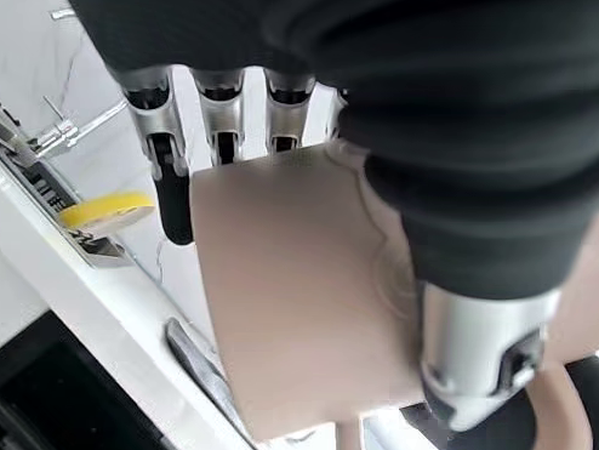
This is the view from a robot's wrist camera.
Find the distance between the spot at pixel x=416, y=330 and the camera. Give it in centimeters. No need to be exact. 10 cm
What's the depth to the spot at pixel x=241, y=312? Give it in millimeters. 100 mm
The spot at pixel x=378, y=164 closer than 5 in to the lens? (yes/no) Yes
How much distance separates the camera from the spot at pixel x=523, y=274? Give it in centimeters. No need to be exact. 7 cm
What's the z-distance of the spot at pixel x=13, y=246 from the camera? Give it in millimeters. 377 mm
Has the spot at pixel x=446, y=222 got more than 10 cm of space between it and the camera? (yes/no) No
